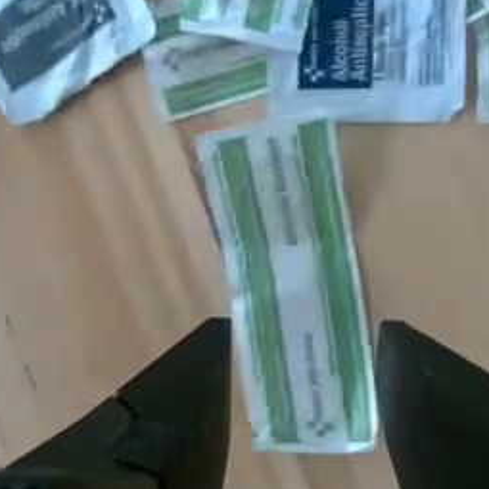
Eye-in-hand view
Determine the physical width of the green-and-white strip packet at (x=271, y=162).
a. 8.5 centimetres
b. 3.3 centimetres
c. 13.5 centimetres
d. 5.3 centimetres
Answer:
b
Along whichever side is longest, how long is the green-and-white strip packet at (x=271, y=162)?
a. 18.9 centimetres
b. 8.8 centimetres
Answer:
b
